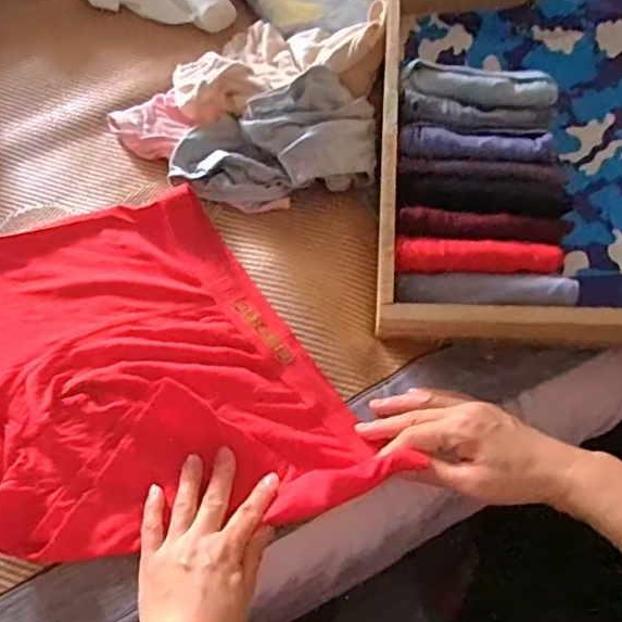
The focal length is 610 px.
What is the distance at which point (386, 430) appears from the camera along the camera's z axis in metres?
0.508

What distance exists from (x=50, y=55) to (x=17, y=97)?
7.5cm

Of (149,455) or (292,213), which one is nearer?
(149,455)

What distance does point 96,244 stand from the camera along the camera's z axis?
582 mm

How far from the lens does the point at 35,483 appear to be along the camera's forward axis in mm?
457

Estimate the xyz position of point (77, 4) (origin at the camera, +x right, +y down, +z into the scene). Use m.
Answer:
(-0.297, -0.389, 0.755)

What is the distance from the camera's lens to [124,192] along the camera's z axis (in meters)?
0.628

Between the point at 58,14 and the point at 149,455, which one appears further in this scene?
the point at 58,14

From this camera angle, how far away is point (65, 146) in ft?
2.158

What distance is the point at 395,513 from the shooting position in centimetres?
52.8

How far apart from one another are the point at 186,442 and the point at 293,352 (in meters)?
0.125

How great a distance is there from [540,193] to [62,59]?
21.76 inches

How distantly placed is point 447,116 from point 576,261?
0.181 meters

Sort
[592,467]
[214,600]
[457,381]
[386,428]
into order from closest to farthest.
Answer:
[214,600] < [592,467] < [386,428] < [457,381]

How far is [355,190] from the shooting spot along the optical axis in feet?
2.099

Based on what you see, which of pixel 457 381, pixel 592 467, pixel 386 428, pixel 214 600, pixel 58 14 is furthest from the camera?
pixel 58 14

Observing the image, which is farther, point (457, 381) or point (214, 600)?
point (457, 381)

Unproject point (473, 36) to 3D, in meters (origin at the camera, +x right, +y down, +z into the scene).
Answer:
(0.165, -0.284, 0.669)

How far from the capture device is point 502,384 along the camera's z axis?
576 mm

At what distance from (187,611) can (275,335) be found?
24.2cm

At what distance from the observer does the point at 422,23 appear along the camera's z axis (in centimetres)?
67.9

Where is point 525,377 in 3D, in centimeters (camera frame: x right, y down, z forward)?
(19.0, 6.0, 57.9)

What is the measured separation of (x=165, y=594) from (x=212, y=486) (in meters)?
0.091
